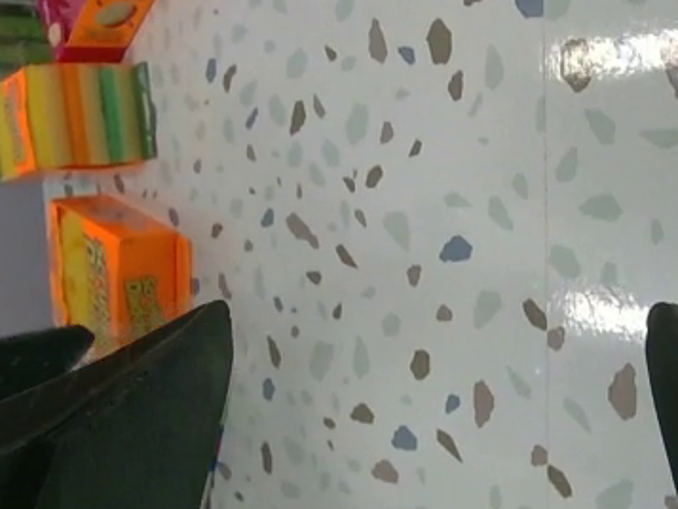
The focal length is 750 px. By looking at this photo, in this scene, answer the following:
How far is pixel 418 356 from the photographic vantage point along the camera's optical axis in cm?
34.6

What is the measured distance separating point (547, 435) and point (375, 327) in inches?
4.24

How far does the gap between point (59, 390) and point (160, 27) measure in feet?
1.465

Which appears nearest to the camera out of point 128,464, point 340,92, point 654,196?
point 128,464

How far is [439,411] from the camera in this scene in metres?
0.340

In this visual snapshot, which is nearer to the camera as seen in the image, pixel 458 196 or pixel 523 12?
pixel 523 12

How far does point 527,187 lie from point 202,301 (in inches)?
11.20

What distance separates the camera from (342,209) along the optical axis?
378mm

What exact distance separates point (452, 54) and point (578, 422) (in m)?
0.156

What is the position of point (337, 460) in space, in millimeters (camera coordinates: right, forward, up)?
(0, 410, -111)

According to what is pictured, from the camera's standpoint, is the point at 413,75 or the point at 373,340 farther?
the point at 373,340

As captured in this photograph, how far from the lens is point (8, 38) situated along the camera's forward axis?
0.601 metres

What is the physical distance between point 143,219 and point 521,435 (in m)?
0.340

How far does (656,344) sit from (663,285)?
116 mm

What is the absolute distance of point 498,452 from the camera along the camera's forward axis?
0.313 meters

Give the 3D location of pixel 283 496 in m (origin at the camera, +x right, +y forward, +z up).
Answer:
(-0.032, 0.460, -0.145)

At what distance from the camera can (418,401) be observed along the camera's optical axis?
350 millimetres

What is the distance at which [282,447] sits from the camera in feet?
1.492

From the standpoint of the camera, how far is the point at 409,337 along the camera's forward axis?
349 millimetres

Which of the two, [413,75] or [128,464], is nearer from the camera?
[128,464]

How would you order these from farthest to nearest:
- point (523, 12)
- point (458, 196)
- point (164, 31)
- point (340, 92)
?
point (164, 31)
point (340, 92)
point (458, 196)
point (523, 12)

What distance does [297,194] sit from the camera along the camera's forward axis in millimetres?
408

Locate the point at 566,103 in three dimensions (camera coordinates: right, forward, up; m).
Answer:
(0.083, 0.262, 0.055)
